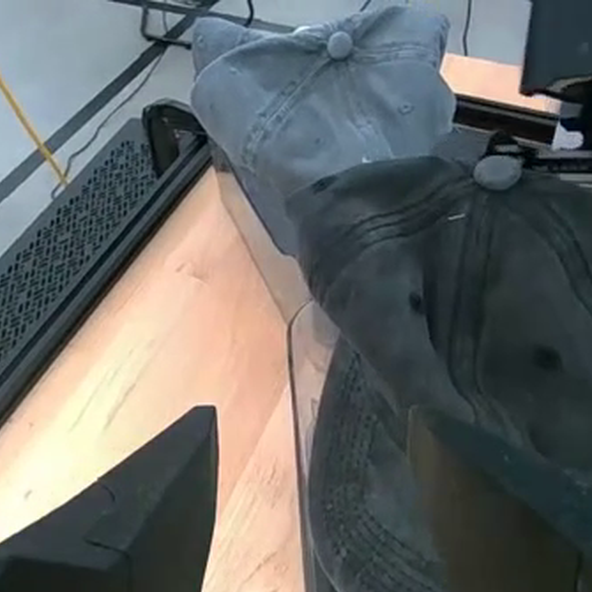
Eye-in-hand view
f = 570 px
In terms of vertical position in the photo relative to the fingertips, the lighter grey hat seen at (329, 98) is further up.
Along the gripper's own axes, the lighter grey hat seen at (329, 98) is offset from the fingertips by 0.04 m right, 0.07 m up and 0.28 m forward.
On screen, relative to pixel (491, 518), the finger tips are higher.
